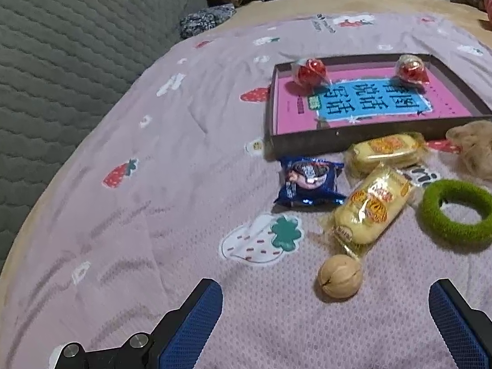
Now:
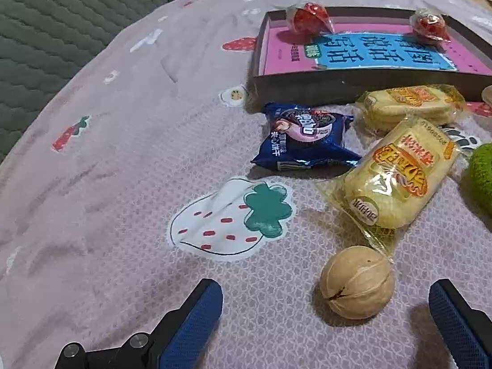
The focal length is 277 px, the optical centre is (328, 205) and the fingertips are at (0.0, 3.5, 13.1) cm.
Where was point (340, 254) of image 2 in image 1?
[329, 259]
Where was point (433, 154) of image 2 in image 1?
[392, 193]
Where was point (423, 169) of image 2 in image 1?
[384, 205]
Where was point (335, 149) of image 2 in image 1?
[329, 193]
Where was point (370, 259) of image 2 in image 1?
[346, 262]
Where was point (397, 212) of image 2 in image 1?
[366, 233]
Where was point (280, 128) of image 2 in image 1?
[292, 179]
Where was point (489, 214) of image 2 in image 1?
[434, 231]
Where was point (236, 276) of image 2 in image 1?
[267, 275]
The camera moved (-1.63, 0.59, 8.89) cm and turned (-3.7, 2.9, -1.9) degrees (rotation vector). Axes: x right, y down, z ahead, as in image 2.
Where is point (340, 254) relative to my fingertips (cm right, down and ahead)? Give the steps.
Match in image 1: (329, 259)
Lens distortion: small
With the camera's turn undone = (329, 259) rotated by (3.7, -2.9, 1.9) degrees = (314, 240)
Disparity in x = 314 - 340 = -26 px
Pixels from centre = 314 - 328 = -14 px
Depth = (focal length * move right - pixels from centre * move ahead) / disparity = (277 * (-1.63) - (-14) * 8.89) / (-26) = (-451.51 - (-124.46)) / (-26) = -327.05 / (-26) = 12.6 cm
Right of the camera = (x - centre x) * depth / focal length = (340 - 328) * 12.6 / 277 = 0.5 cm
Down from the camera = (y - centre y) * depth / focal length = (254 - 205) * 12.6 / 277 = 2.2 cm
From the fingertips = (right, down, depth) - fingertips = (0.5, 2.2, 12.6) - (0.0, 3.5, 13.1) = (0.5, -1.3, -0.5) cm
Between the fingers? maybe
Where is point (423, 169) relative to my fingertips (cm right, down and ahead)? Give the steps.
Match in image 1: (384, 205)
Lens distortion: small
With the camera's turn undone = (384, 205) rotated by (3.7, -2.9, 1.9) degrees = (370, 189)
Disparity in x = 370 - 423 = -53 px
Pixels from centre = 370 - 328 = 42 px
Depth = (focal length * move right - pixels from centre * move ahead) / disparity = (277 * (-1.63) - 42 * 8.89) / (-53) = (-451.51 - 373.38) / (-53) = -824.89 / (-53) = 15.6 cm
Right of the camera: about 5.6 cm
Down from the camera: about -2.1 cm
From the fingertips = (right, down, depth) - fingertips = (5.6, -2.1, 15.6) - (0.0, 3.5, 13.1) = (5.6, -5.6, 2.5) cm
Between the fingers? no
